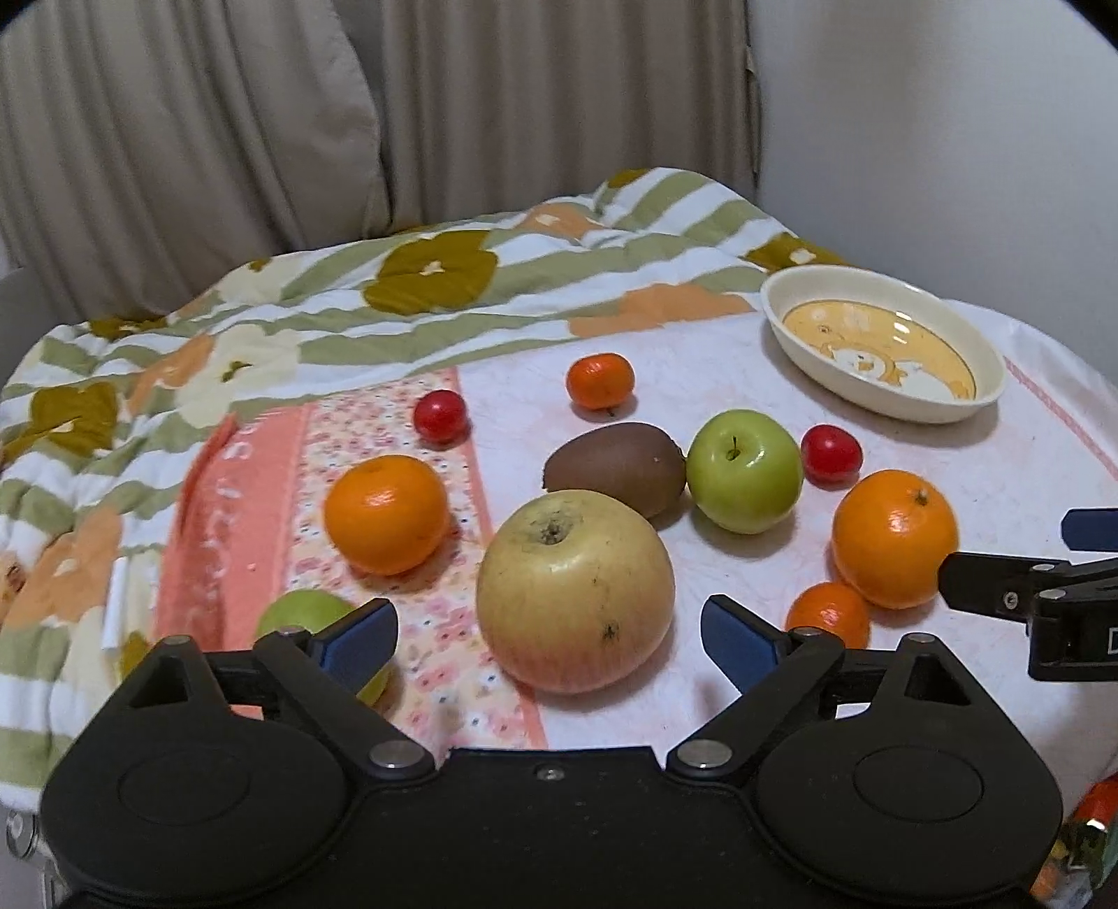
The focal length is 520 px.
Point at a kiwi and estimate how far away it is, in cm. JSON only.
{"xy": [615, 467], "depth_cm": 22.5}
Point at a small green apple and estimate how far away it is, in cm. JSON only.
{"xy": [308, 609], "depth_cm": 16.9}
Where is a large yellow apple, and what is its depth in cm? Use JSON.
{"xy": [574, 591], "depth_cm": 15.4}
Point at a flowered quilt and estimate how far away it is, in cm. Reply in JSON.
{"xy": [280, 329], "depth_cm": 81.8}
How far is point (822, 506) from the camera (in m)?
0.236
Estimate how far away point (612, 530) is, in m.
0.167
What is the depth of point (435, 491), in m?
0.228
